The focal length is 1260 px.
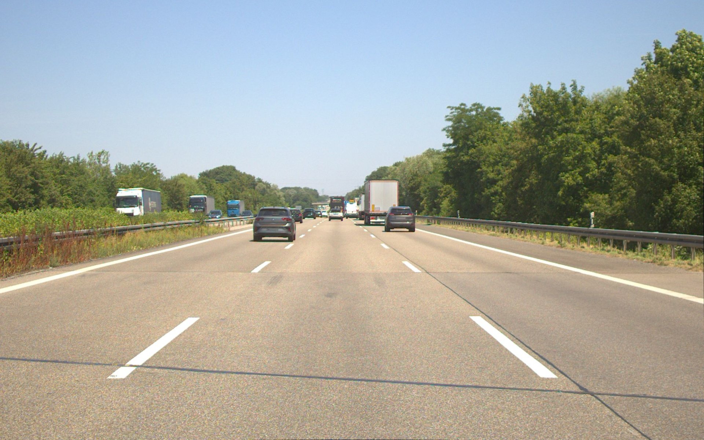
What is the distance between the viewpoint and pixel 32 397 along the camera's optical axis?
31.7 feet

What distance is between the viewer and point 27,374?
10.9m

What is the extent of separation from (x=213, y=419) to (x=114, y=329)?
630cm

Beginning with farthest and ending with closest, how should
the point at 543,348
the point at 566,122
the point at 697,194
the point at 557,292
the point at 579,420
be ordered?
1. the point at 566,122
2. the point at 697,194
3. the point at 557,292
4. the point at 543,348
5. the point at 579,420

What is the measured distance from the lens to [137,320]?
52.5ft

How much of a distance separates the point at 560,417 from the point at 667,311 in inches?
356

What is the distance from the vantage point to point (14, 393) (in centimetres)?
980

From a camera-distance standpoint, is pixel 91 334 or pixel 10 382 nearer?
pixel 10 382

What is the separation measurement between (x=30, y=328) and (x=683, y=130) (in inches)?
1433

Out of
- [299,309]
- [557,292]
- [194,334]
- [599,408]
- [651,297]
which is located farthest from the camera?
[557,292]

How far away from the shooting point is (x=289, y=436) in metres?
8.13

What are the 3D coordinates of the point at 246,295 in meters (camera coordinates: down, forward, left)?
(1.28, 20.14, 1.66)

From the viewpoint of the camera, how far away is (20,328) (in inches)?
581

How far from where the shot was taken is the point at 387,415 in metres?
8.82

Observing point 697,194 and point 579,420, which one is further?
point 697,194

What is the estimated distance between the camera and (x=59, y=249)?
31061 mm

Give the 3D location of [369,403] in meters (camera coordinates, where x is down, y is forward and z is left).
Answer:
(1.40, 9.40, -0.15)

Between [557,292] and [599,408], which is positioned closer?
[599,408]

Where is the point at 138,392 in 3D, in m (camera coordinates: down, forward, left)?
(1.40, 10.03, 1.69)

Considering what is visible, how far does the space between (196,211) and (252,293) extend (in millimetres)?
47522

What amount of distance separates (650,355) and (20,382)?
20.0 feet

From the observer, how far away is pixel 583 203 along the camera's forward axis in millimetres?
74013

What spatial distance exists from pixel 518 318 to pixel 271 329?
3500 millimetres
